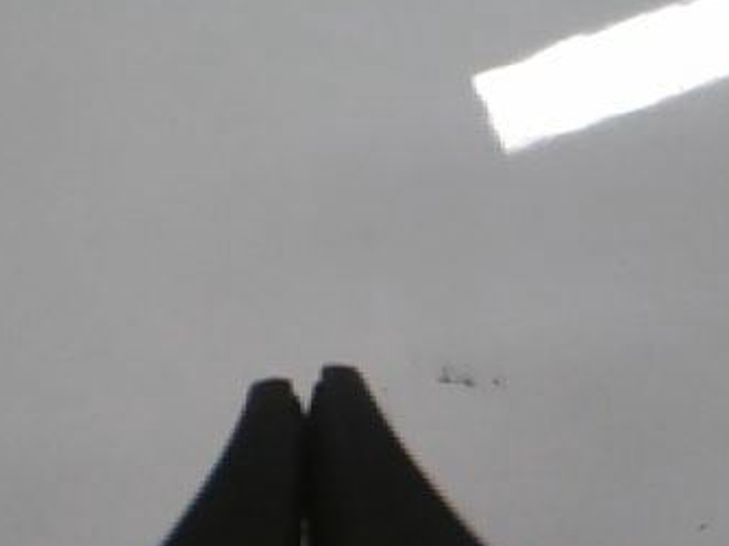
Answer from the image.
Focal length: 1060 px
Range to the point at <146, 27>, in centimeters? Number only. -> 40.5
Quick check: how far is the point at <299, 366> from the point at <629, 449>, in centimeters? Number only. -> 10.5
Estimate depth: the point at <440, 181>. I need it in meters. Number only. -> 0.344
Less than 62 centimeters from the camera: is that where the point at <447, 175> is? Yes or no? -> Yes
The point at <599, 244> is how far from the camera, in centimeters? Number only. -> 32.2
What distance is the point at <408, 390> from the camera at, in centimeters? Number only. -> 33.4
